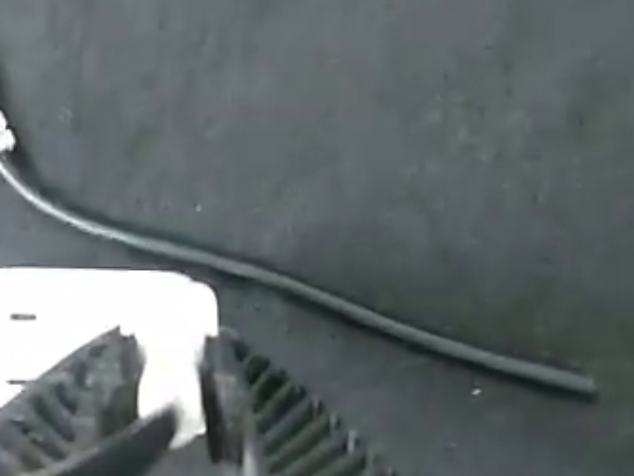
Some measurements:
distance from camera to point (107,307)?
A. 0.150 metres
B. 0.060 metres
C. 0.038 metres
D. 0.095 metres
A
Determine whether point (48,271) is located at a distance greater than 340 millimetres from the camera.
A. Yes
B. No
B
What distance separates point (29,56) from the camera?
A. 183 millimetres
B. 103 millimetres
A
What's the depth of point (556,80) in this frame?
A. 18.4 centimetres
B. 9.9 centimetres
A
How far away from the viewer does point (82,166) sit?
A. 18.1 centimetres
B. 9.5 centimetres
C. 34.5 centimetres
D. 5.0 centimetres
A
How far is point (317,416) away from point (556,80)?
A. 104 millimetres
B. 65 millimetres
A
